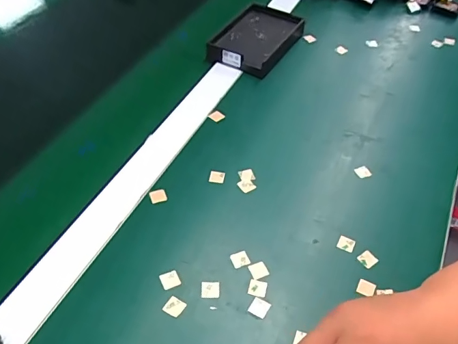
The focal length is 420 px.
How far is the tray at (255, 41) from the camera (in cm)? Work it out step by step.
Edges: (206, 58), (304, 20)
Actual size ≈ 14.9 cm
Size in pixels = √((304 − 206)² + (58 − 20)²) = 105 px
Distance = focal length × actual size / size in pixels = 420 × 14.9 / 105 = 59.6 cm
